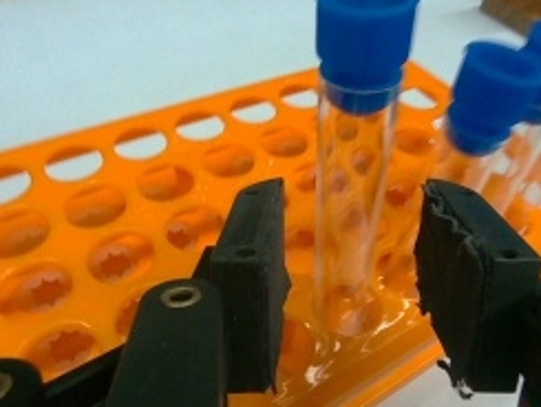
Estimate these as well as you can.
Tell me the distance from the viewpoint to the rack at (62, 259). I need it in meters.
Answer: 0.137 meters.
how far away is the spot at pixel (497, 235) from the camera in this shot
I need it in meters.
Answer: 0.075 meters.
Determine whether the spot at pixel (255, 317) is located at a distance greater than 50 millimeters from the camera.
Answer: Yes.
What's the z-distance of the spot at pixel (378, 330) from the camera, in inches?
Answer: 4.9 inches.
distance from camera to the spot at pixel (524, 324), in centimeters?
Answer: 7.1 centimeters.
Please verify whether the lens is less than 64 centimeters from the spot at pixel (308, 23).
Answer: Yes.
